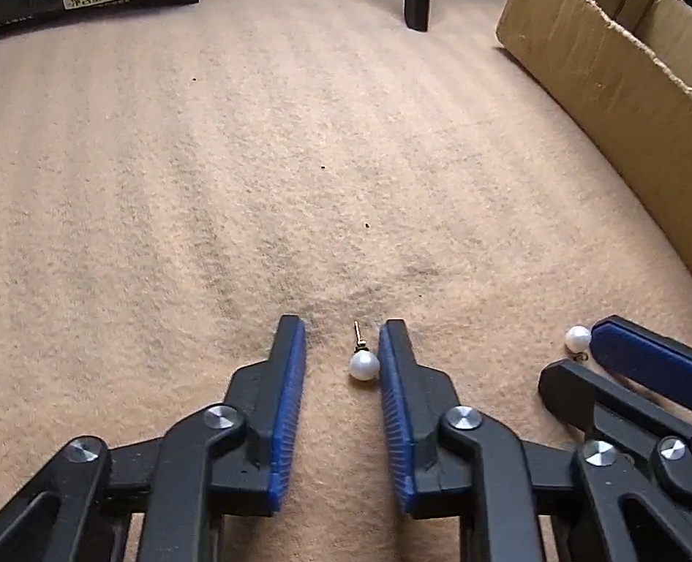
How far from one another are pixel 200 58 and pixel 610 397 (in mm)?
208

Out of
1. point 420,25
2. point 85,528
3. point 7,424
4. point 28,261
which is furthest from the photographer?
point 420,25

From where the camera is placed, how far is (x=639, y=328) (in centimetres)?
12.6

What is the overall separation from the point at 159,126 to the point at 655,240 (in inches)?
8.56

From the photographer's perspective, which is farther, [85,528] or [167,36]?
[167,36]

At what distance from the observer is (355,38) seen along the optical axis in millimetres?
209

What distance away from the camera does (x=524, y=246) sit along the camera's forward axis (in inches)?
6.09

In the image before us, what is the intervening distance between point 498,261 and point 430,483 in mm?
96

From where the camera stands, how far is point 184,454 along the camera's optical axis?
7.1 centimetres

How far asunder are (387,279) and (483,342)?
36 mm

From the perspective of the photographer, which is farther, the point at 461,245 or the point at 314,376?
the point at 461,245

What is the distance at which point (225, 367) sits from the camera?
4.60 inches

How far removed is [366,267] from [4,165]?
0.474 feet

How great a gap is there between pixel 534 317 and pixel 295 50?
16.0 cm

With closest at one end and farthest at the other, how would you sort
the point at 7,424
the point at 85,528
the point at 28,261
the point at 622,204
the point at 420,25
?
the point at 85,528 < the point at 7,424 < the point at 28,261 < the point at 622,204 < the point at 420,25

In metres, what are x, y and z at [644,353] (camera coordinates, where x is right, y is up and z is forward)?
(0.095, -0.026, 0.121)

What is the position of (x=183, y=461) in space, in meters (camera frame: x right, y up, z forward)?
(-0.027, -0.032, 0.070)

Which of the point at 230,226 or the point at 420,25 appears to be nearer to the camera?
the point at 230,226

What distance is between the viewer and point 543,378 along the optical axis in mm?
125

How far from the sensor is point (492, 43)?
235 millimetres

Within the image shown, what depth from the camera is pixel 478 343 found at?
0.133m

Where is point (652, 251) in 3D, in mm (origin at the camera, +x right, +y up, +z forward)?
(135, 8, 165)

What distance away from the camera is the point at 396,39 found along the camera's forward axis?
0.215 m
